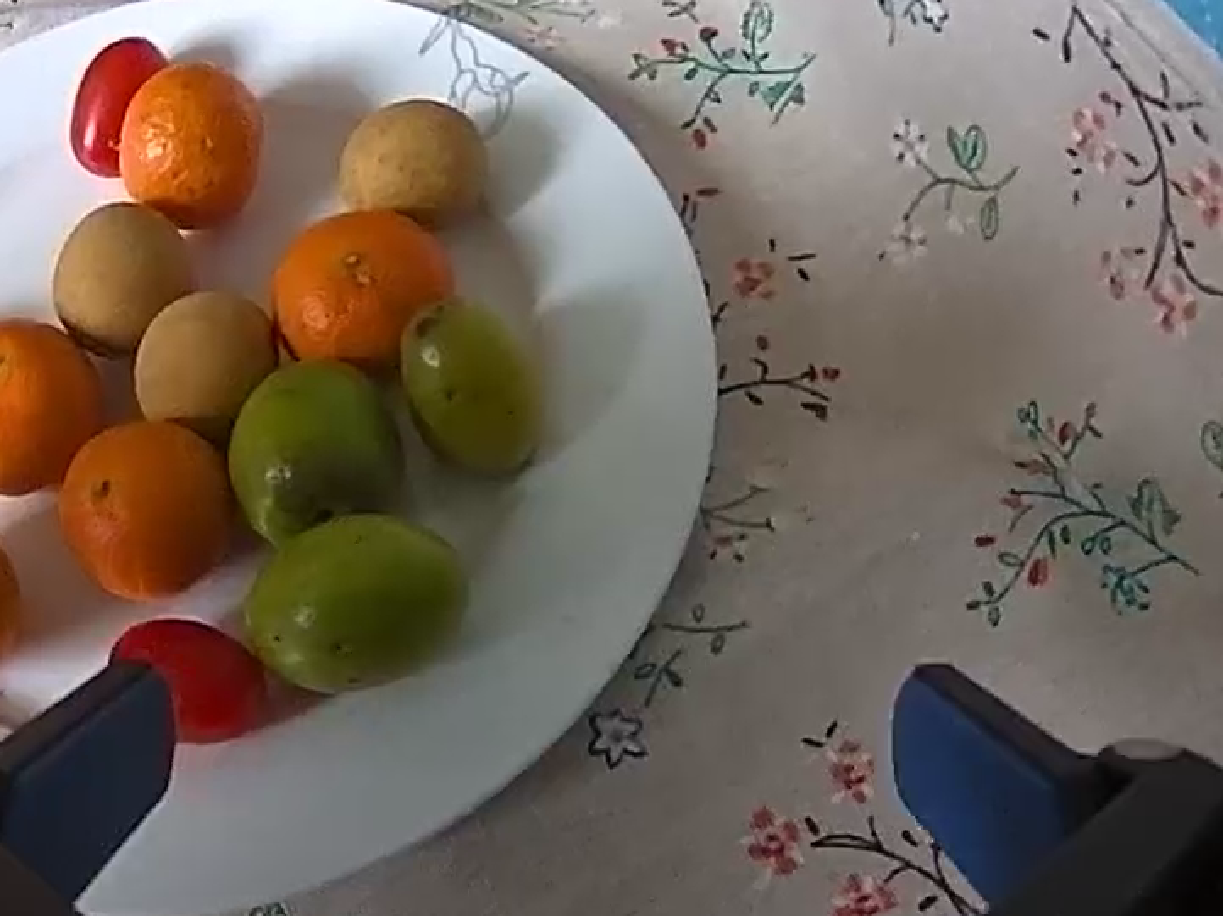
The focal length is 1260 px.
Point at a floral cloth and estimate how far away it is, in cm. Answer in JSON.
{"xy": [1090, 402], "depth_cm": 20.8}
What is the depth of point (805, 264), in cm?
25.8
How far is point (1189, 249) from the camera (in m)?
0.181
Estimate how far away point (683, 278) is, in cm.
23.7
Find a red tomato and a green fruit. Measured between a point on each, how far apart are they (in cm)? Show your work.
Red tomato: at (121, 66), depth ≈ 25.8 cm
Green fruit: at (356, 601), depth ≈ 18.5 cm
Difference across the image ≈ 11.9 cm
Depth difference = 25.8 - 18.5 = 7.3 cm
Straight-line distance = √(difference across the image² + depth difference²) = √(11.9² + 7.3²) = 14.0 cm
